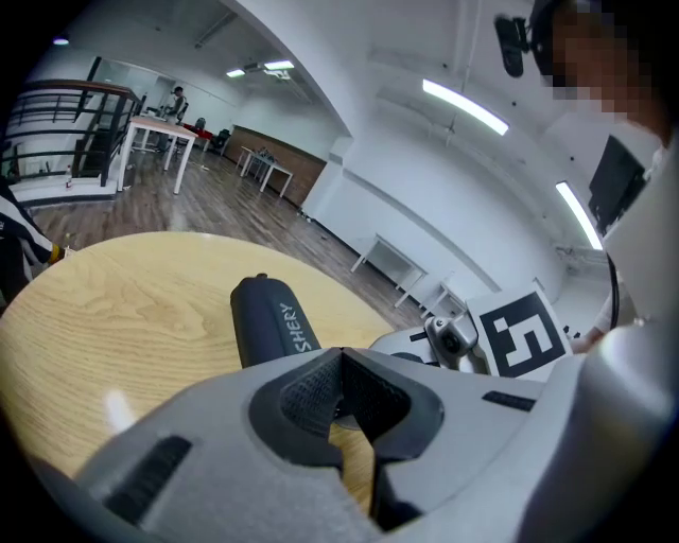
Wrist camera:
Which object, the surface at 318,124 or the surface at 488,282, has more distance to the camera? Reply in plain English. The surface at 318,124 is further.
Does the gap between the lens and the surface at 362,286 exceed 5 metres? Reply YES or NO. NO.
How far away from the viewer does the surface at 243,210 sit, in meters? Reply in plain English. Roughly 2.15 metres.
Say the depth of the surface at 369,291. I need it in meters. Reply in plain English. It's about 2.52 metres away.
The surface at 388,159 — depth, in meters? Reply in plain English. Depth: 2.95 metres.
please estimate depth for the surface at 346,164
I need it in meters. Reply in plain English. Depth: 3.28 metres.
